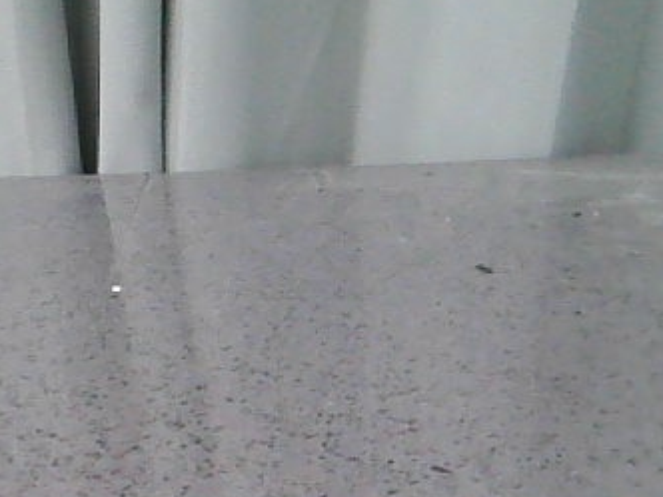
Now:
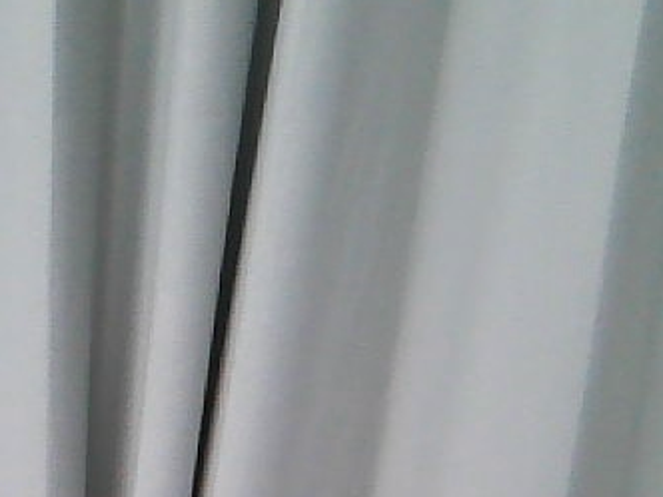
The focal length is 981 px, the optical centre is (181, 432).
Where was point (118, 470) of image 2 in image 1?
out of view
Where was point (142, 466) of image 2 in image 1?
out of view
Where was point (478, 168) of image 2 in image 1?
out of view
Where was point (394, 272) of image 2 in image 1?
out of view
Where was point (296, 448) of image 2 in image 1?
out of view
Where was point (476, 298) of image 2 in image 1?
out of view
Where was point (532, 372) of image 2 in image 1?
out of view
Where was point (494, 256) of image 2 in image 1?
out of view
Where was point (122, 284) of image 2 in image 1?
out of view
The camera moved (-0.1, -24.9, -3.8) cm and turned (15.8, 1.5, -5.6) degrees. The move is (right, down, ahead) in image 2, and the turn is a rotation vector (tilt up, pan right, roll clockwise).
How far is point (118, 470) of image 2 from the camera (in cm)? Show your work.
Same point in image 1: out of view, so can't triangulate
Depth by eye ≈ 64.4 cm
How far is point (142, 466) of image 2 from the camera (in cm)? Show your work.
Same point in image 1: out of view, so can't triangulate
Depth by eye ≈ 61.9 cm
